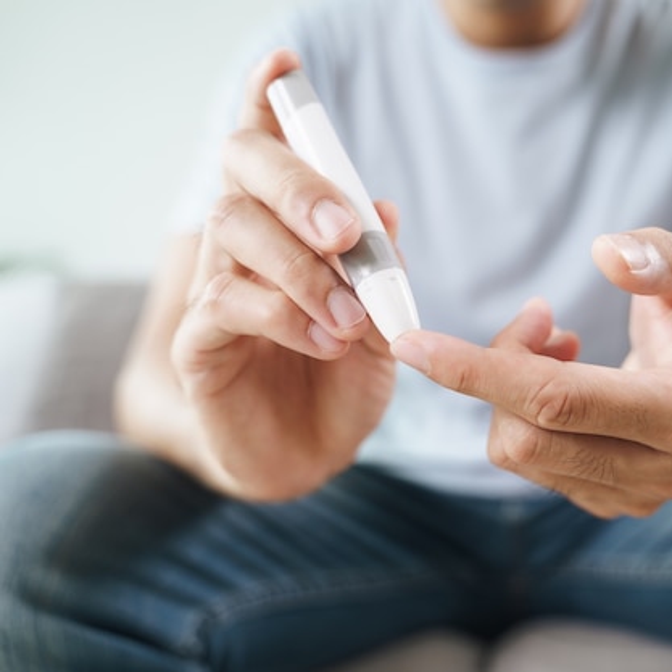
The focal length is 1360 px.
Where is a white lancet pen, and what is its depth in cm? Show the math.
Pixel: (337, 166)
Endpoints: (286, 76), (405, 331)
Size in pixels = √((405 − 286)² + (331 − 76)²) = 281 px
True size ≈ 9.8 cm
Depth = focal length × true size ÷ size in pixels = 1360 × 9.8 ÷ 281 = 47.4 cm
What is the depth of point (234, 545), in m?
0.65
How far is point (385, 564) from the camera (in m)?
0.69
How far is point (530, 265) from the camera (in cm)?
71.4
